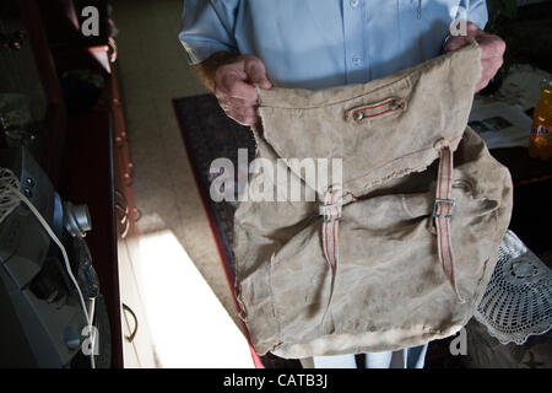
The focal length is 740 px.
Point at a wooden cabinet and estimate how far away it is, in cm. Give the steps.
Pixel: (128, 245)
Edge pixels: (113, 65), (138, 365)
Span in the image = √((138 - 113)² + (365 - 65)²) = 301 px
True span ≈ 75.8 cm
Distance from the camera = focal length · true span / span in the image = 740 · 75.8 / 301 = 186.4 cm
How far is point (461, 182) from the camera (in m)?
1.27
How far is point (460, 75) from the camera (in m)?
1.20
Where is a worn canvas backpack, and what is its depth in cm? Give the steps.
Pixel: (372, 215)
Edge pixels: (286, 355), (475, 43)
Span in the image = √((475 - 286)² + (355 - 43)²) = 365 px
True span ≈ 64.8 cm
Distance from the camera = focal length · true span / span in the image = 740 · 64.8 / 365 = 131.4 cm
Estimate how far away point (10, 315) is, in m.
1.11
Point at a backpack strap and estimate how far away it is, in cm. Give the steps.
Pixel: (445, 214)
Edge pixels: (442, 139), (459, 302)
Span in the image = √((459 - 442)² + (302 - 139)²) = 164 px
True span ≈ 28.1 cm
Distance from the camera = focal length · true span / span in the image = 740 · 28.1 / 164 = 126.8 cm
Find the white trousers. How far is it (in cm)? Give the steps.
Pixel: (372, 360)
Edge pixels: (301, 362), (425, 356)
Span in the image = √((425 - 301)² + (362 - 356)²) = 124 px
True span ≈ 27.6 cm
Distance from the camera = focal length · true span / span in the image = 740 · 27.6 / 124 = 164.7 cm
